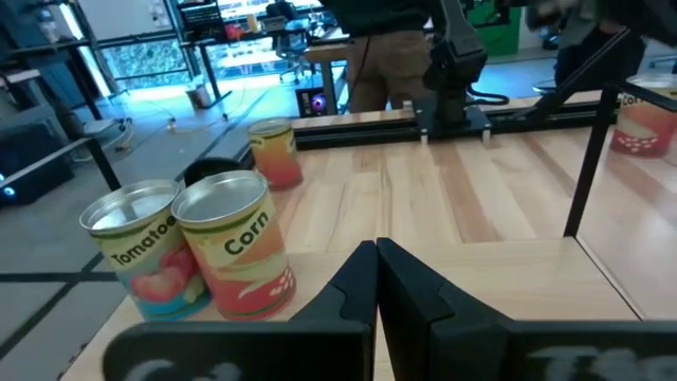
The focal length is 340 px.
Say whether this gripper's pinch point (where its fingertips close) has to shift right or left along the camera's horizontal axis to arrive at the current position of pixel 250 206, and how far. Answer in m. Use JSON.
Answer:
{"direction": "left", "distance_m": 0.070}

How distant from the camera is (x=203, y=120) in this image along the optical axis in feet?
12.313

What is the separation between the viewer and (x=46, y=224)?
7.406 feet

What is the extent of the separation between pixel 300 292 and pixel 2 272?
2437mm

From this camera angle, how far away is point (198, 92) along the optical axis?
393.4 cm

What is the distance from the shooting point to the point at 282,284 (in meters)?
0.266

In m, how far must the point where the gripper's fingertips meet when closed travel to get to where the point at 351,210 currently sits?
0.355

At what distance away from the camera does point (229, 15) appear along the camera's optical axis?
3.531 m

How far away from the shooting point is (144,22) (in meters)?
3.923

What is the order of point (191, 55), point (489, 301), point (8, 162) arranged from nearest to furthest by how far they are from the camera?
point (489, 301)
point (8, 162)
point (191, 55)

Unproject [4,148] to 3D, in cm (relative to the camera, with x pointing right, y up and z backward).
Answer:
(-239.9, 32.3, -241.5)

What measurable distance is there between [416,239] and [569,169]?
26.2 centimetres

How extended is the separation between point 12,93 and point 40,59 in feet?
1.544

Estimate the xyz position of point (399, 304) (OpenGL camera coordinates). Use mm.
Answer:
(13, -25, -77)

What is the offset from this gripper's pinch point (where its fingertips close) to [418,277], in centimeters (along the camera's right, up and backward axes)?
(0.7, 0.0, 3.3)

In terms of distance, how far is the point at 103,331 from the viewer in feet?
0.903

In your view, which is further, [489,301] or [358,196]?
[358,196]

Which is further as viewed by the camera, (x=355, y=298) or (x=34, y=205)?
(x=34, y=205)

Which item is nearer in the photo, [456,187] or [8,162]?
[456,187]

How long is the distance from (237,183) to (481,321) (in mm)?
228

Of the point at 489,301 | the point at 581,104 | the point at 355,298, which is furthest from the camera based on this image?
the point at 581,104

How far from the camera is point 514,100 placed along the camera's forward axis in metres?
0.701

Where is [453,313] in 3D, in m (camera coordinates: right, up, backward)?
(0.020, -0.021, -0.060)

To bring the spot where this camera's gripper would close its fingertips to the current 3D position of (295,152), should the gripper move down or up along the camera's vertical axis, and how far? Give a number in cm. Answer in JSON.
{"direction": "up", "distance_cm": 8.2}

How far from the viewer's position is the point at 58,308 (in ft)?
5.131

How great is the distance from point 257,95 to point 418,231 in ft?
13.937

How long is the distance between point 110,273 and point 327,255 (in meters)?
1.864
